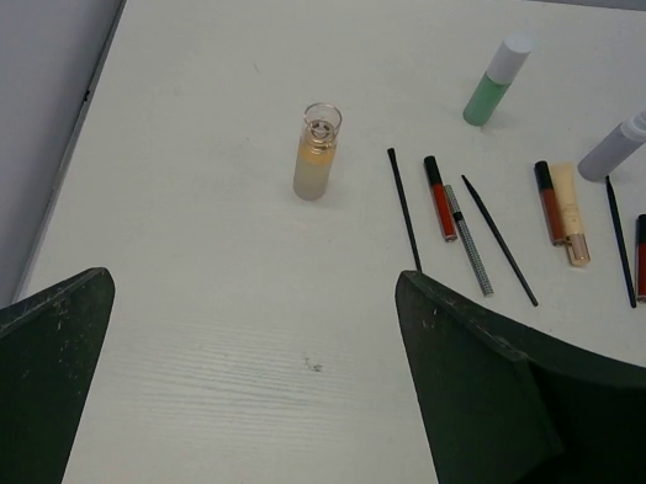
- Measured side to side, is the frosted beige bottle seen at <317, 153> larger than 2 cm? Write 1 for yes and 0 for no.
- 1
- Which has the larger distance to the camera, the green white-capped bottle seen at <494, 83> or the frosted beige bottle seen at <317, 153>?
- the green white-capped bottle
- What's the camera's distance to the grey bottle seen at <620, 144>? Give it in cm.
- 50 cm
